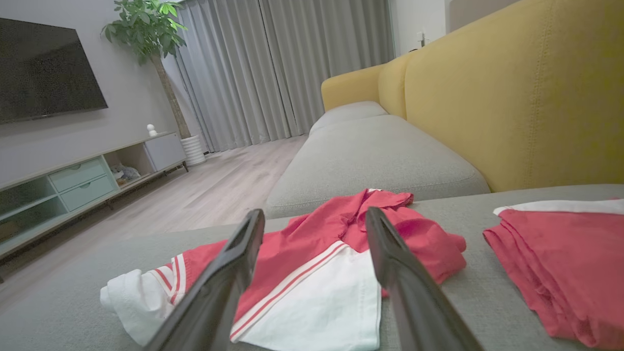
> The low cabinet at [77, 176] and pixel [106, 60]: which is further from the camera?
pixel [106, 60]
> Guess how far the potted plant at [143, 18] is from the lens. Answer in cm. Write numbers in words.
two hundred seventy-five centimetres
> What's the 3D distance the low cabinet at [77, 176] to the potted plant at [143, 18] in cm? Write numbers in words.
one hundred ninety-one centimetres
> How far does pixel [460, 140] lie from the point of view of this shot in cm? Write numbers in words.
seventy-four centimetres
> If I'm looking through this camera, how far away is pixel [85, 35] in cm? Write numbers in words.
two hundred forty-two centimetres
> Let me know the depth of the dark television at [37, 69]. Answer in cm. Write numbers in words.
one hundred ninety-one centimetres
